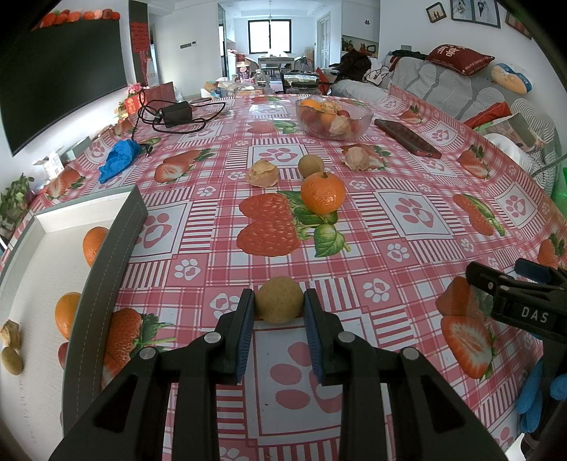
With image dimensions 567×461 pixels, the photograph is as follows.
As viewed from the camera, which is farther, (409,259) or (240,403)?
(409,259)

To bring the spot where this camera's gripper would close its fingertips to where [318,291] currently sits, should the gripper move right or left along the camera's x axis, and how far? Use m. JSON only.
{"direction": "right", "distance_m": 0.025}

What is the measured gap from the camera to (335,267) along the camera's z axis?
14.4 cm

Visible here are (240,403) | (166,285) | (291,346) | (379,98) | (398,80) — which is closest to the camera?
(240,403)

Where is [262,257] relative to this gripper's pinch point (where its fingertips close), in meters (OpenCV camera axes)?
(-0.010, -0.024, 0.020)

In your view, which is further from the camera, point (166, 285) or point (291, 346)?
point (166, 285)

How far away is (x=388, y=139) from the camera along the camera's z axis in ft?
1.047

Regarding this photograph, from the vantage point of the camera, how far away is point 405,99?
44.1 cm

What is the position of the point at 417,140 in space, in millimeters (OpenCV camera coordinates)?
(261, -190, 313)

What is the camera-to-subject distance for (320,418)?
0.080 meters

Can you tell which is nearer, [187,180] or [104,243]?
[104,243]

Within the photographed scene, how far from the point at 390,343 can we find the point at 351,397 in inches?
2.92

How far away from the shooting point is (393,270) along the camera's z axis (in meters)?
0.139

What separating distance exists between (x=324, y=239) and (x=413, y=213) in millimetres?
102

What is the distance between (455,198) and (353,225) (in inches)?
6.82

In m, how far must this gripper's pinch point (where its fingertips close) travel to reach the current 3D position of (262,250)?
0.039

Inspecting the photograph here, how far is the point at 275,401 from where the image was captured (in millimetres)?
88

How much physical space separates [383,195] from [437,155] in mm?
215

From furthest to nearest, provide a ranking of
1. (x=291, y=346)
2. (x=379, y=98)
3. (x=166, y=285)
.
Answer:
(x=379, y=98)
(x=166, y=285)
(x=291, y=346)

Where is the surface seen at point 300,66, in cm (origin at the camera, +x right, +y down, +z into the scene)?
(56.4, -438.5, 414.1)

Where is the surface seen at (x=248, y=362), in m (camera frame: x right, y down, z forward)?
(-0.016, 0.064, 0.103)

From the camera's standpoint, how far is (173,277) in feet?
0.454

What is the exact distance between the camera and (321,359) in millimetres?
68

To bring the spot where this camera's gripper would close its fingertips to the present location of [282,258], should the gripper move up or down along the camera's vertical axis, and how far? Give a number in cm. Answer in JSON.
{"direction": "up", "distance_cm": 2.3}

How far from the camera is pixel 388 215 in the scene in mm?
179

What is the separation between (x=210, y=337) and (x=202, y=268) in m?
0.075

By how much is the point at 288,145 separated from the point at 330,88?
94.48 inches
